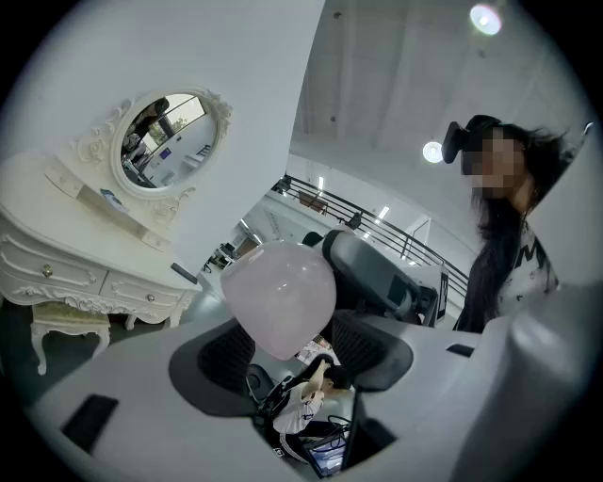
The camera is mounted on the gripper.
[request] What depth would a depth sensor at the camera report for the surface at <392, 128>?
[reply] Approx. 3.22 m.
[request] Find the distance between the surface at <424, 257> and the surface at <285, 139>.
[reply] Approx. 4.14 m.
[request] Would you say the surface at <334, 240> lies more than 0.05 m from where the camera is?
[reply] Yes.
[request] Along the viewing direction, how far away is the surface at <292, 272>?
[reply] Approx. 0.09 m.
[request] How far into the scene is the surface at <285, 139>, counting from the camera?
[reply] Approx. 1.21 m.
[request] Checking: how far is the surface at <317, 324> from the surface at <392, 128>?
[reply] Approx. 5.48 m.
